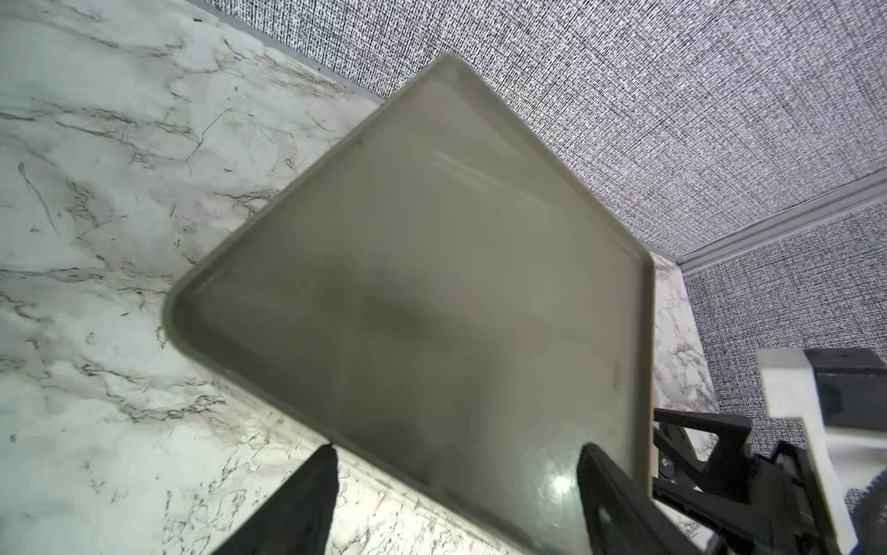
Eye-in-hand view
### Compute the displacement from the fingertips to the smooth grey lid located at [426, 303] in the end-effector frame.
To get to the smooth grey lid located at [426, 303]: 1.0cm left, 1.9cm up and 5.3cm forward.

